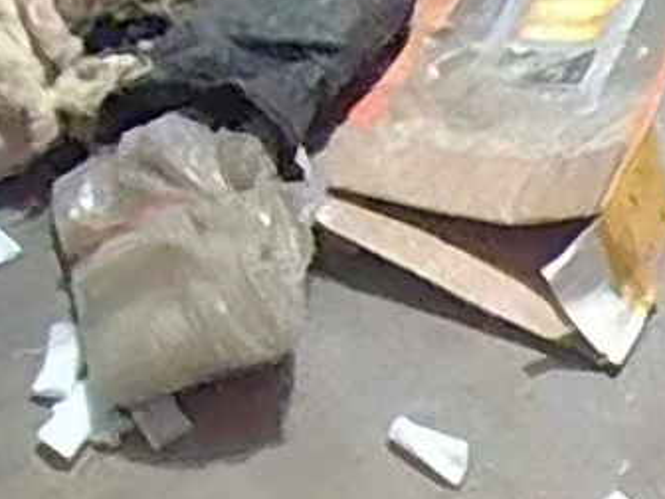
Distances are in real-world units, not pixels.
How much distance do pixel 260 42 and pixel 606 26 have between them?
323mm

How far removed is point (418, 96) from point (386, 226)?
167 mm

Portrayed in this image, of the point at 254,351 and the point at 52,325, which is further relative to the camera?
the point at 52,325

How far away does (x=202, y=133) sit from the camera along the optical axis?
3.353ft

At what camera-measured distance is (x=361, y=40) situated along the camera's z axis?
116.0 centimetres

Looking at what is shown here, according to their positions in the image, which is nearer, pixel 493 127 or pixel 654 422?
pixel 654 422

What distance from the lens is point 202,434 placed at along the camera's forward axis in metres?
1.00

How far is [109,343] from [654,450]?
0.43 metres

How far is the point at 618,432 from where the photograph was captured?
958mm

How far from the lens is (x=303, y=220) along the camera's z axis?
1.01 meters

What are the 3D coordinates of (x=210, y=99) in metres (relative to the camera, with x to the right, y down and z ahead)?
(-0.100, -0.123, 1.027)

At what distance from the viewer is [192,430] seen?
1.00 m

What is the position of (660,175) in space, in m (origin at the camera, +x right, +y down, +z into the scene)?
(0.275, -0.062, 1.036)

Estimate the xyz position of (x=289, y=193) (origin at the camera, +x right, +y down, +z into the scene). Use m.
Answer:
(-0.036, -0.047, 1.041)

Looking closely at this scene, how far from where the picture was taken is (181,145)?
102.5cm

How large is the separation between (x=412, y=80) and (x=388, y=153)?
102 millimetres

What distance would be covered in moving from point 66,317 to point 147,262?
0.392 ft

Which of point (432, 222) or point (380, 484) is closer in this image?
point (380, 484)

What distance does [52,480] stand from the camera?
968 mm

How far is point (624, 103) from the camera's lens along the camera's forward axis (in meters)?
1.05

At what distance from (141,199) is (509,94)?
0.36 metres
